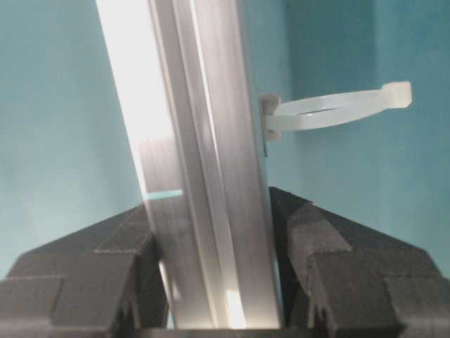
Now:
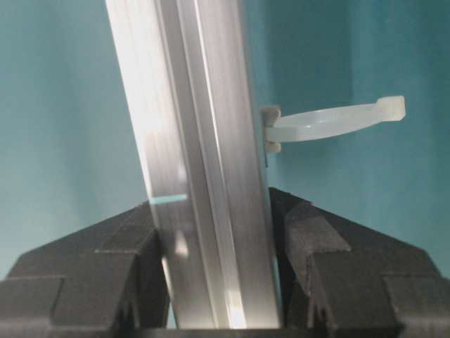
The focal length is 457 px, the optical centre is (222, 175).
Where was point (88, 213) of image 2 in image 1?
[121, 176]
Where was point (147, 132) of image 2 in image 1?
moved
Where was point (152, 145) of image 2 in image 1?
moved
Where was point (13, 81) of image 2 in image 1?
[54, 50]
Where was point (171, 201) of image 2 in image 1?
moved
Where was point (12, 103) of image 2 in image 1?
[53, 72]
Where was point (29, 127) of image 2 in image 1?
[69, 94]
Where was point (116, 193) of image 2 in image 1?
hidden
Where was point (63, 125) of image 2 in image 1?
[100, 93]
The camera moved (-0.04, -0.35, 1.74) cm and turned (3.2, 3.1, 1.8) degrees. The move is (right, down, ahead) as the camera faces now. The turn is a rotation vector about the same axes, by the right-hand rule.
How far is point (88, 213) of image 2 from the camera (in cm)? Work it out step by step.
Same point in image 1: (121, 176)
Lens distortion: small
Corrected for the turn = (121, 176) rotated by (-3.2, -3.1, -1.8) degrees = (95, 205)
Shift in y = 205 − 213 = -8 px, too small to triangulate
Depth by eye ≈ 29.7 cm
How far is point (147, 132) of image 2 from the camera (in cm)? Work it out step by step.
Same point in image 1: it moved, so can't triangulate
Depth by eye ≈ 10.7 cm
